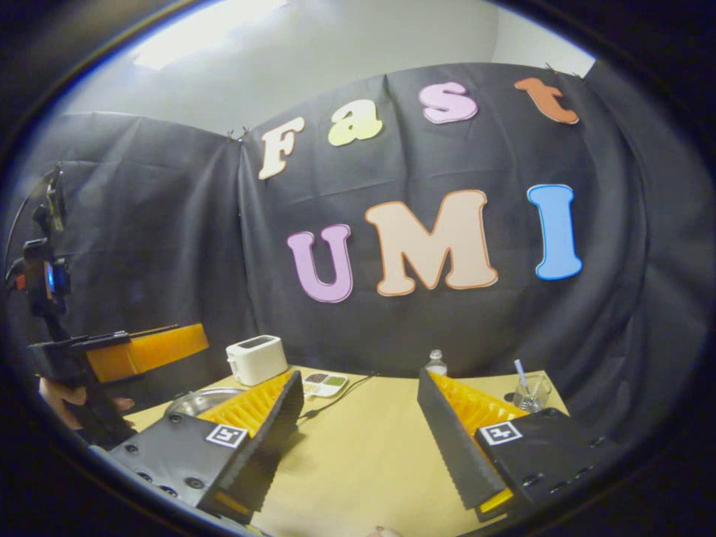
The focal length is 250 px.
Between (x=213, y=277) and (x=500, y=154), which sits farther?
(x=213, y=277)

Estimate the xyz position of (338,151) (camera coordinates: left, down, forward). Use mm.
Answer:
(73, -482, 762)

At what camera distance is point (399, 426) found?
0.467 m

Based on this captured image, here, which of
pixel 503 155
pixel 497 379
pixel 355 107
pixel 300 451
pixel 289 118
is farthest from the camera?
pixel 289 118

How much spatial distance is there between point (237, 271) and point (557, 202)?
126.2cm

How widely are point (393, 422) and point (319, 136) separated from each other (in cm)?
111.2

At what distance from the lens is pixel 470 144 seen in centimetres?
55.8

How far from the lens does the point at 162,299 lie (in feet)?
2.151

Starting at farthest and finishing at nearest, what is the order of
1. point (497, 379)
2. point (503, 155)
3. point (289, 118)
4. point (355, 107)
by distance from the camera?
point (289, 118) → point (355, 107) → point (497, 379) → point (503, 155)

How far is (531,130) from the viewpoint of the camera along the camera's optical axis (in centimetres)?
45.6

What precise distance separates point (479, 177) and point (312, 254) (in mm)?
628

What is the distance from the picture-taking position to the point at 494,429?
0.191 ft

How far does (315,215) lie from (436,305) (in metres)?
0.535

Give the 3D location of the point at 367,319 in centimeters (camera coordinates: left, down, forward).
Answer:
(-3.1, 19.3, 77.7)

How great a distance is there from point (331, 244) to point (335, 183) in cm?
24.5

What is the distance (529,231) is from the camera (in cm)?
52.0

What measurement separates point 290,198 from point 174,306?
664 millimetres

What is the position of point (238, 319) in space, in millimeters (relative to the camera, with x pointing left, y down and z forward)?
(544, 258, 958)

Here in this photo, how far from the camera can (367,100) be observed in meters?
0.682

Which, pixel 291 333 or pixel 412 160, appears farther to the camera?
pixel 291 333

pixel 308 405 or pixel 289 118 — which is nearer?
pixel 308 405

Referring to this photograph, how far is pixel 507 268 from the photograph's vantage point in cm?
56.1

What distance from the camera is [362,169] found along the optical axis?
72.6 cm
